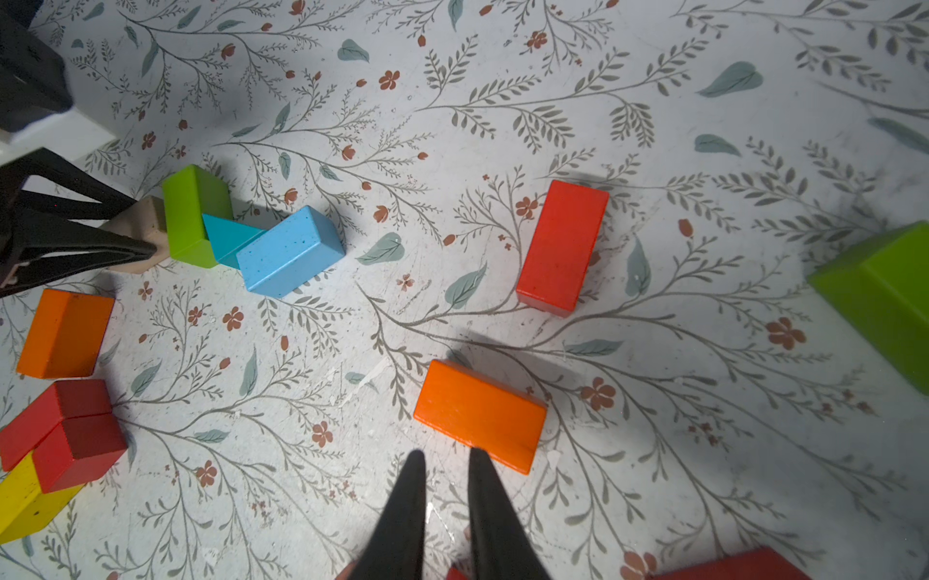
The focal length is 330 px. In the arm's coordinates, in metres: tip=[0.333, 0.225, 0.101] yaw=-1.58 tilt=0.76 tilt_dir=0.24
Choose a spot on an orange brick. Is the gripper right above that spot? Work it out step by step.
Orange brick: at (478, 417)
Spot straight below the gripper: (481, 436)
Gap right in the picture ~ -0.001 m
Gap up in the picture ~ 0.007 m
Picture right, in the arm's axes = (cos(yaw), sin(yaw)) = (cos(-1.58), sin(-1.58)) = (-0.009, -1.000)
Picture up, in the arm's axes = (-sin(yaw), cos(yaw)) = (1.000, -0.009)
Move = gap right * picture right + gap up * picture up = -0.001 * (-0.009, -1.000) + 0.007 * (1.000, -0.009) = (0.007, 0.001) m
New position = tip + move = (0.333, 0.225) + (0.007, 0.001) = (0.340, 0.226) m
Length of the move = sqrt(0.007**2 + 0.001**2) = 0.007 m
Lined up (within 0.02 m)? 0.007 < 0.02, so yes
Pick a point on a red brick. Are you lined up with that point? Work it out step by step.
Red brick: at (560, 245)
Spot straight below the gripper: (481, 436)
Gap right in the picture ~ 0.042 m
Gap up in the picture ~ 0.084 m
Picture right, in the arm's axes = (cos(yaw), sin(yaw)) = (cos(-1.58), sin(-1.58)) = (-0.009, -1.000)
Picture up, in the arm's axes = (-sin(yaw), cos(yaw)) = (1.000, -0.009)
Move = gap right * picture right + gap up * picture up = 0.042 * (-0.009, -1.000) + 0.084 * (1.000, -0.009) = (0.084, -0.043) m
New position = tip + move = (0.333, 0.225) + (0.084, -0.043) = (0.417, 0.182) m
Length of the move = sqrt(0.084**2 + (-0.043)**2) = 0.094 m
Lined up (within 0.02 m)? 0.094 >= 0.02, so no
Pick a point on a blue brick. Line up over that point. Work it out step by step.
Blue brick: at (289, 252)
Spot straight below the gripper: (481, 436)
Gap right in the picture ~ -0.116 m
Gap up in the picture ~ 0.094 m
Picture right, in the arm's axes = (cos(yaw), sin(yaw)) = (cos(-1.58), sin(-1.58)) = (-0.009, -1.000)
Picture up, in the arm's axes = (-sin(yaw), cos(yaw)) = (1.000, -0.009)
Move = gap right * picture right + gap up * picture up = -0.116 * (-0.009, -1.000) + 0.094 * (1.000, -0.009) = (0.095, 0.115) m
New position = tip + move = (0.333, 0.225) + (0.095, 0.115) = (0.428, 0.340) m
Length of the move = sqrt(0.095**2 + 0.115**2) = 0.149 m
Already lined up (within 0.02 m)? 0.149 >= 0.02, so no
